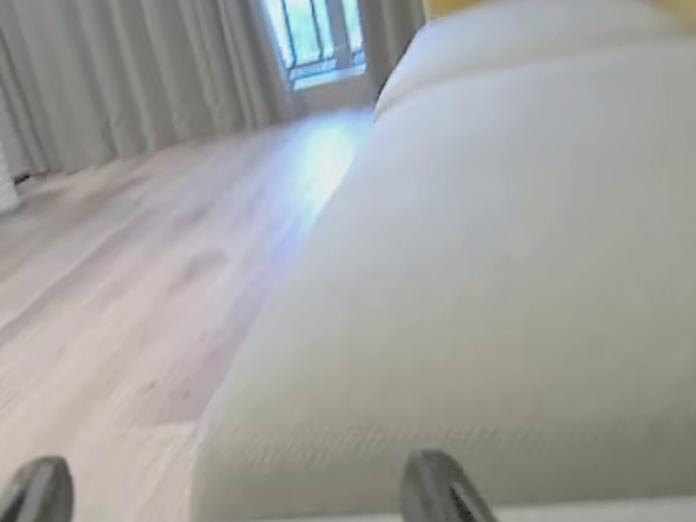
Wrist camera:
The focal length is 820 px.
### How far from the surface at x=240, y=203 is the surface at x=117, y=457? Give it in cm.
I get 140.7 cm.

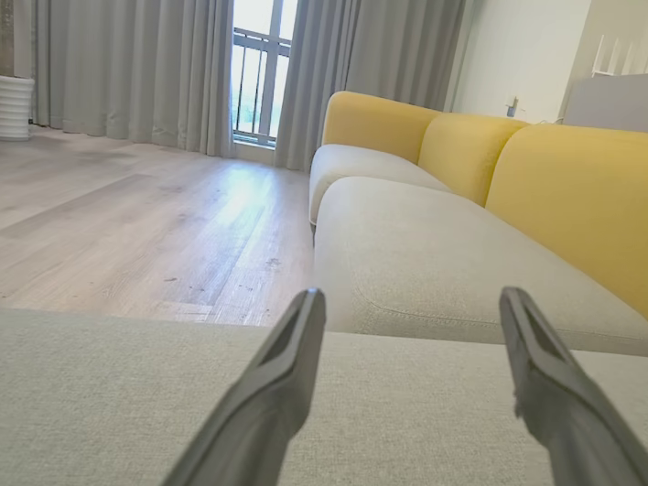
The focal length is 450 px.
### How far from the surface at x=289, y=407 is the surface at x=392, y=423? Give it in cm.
I get 25.0 cm.

